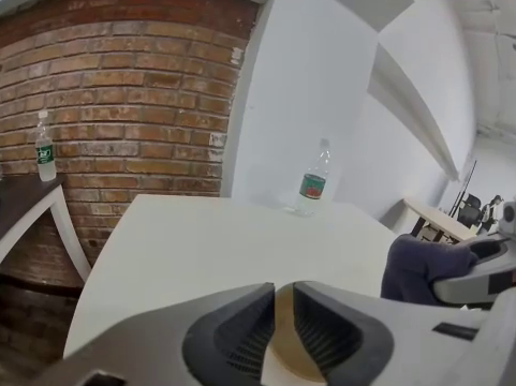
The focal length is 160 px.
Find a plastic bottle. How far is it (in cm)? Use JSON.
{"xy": [313, 181], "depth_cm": 41.8}
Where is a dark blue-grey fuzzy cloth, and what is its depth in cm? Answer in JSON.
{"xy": [404, 272], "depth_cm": 12.2}
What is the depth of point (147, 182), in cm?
49.3
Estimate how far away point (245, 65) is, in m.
0.40
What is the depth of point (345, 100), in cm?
45.6
